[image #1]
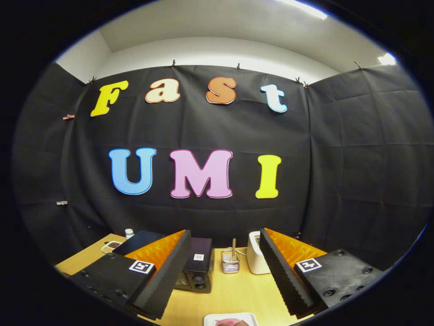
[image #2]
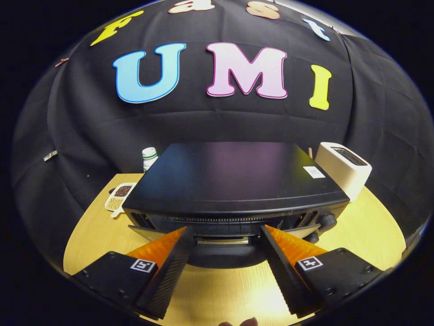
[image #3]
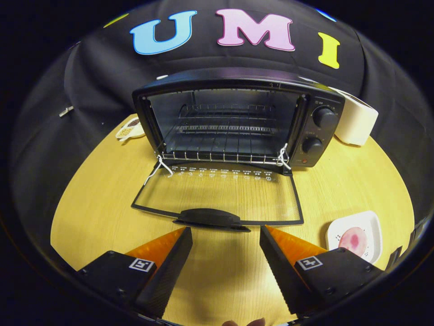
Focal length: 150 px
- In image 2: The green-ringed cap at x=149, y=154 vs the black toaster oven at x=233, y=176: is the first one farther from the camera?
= Yes.
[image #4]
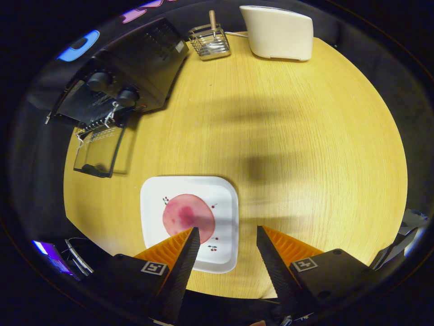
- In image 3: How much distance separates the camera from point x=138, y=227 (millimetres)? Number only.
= 218
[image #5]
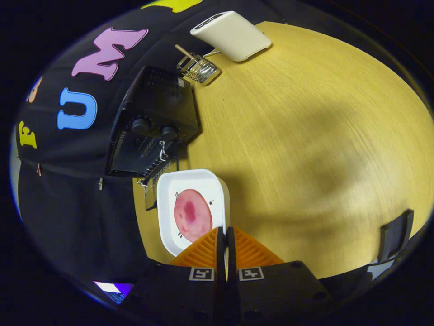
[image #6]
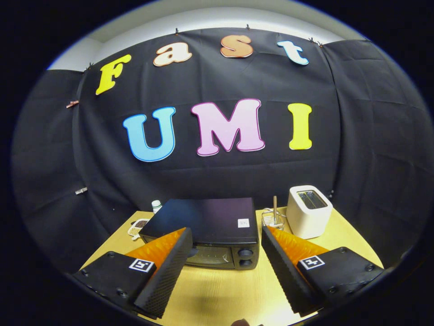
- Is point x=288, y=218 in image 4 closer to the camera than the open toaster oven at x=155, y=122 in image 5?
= Yes.
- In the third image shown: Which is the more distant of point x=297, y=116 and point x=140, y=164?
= point x=140, y=164
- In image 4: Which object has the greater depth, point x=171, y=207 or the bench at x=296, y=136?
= point x=171, y=207
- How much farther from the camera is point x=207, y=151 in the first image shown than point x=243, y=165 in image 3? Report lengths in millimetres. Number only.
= 549
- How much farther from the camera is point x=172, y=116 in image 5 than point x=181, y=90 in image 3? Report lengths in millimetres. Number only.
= 103
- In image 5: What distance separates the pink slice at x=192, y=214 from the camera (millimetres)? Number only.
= 190
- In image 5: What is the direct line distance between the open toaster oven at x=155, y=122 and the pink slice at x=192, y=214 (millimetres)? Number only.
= 208
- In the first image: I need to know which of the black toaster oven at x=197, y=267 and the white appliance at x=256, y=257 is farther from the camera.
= white appliance
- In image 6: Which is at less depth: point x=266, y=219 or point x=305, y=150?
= point x=266, y=219
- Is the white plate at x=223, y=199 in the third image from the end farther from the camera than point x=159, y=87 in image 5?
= No.
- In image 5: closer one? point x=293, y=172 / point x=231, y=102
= point x=293, y=172
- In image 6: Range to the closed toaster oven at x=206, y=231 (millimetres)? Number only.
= 343
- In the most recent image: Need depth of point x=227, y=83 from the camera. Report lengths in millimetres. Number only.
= 709
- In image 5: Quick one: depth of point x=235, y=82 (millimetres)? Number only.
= 289
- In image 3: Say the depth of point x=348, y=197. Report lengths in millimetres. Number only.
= 213
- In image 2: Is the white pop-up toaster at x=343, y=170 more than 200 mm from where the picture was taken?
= Yes.
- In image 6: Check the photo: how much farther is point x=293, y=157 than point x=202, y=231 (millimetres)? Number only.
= 443
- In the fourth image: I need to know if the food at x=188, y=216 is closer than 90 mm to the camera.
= No.
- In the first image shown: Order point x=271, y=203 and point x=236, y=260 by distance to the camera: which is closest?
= point x=236, y=260
